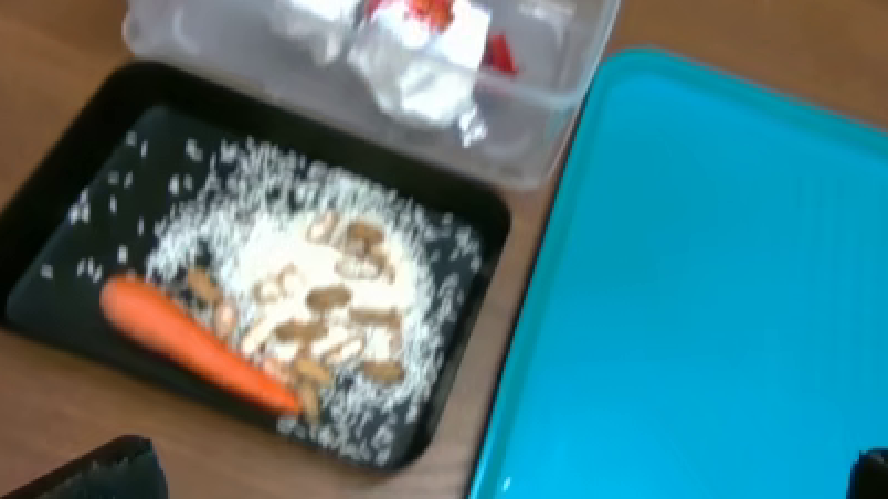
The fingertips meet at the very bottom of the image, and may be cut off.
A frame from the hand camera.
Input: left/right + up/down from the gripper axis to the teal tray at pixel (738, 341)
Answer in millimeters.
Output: 156 millimeters to the right, 215 millimeters down
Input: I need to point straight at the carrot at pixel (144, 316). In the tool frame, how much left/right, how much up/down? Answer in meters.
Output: 0.202 meters to the left, 0.148 meters down
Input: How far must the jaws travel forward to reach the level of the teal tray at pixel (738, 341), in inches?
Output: ~13.1 inches
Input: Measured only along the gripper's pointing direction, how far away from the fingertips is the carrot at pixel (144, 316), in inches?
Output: ~10.3 inches
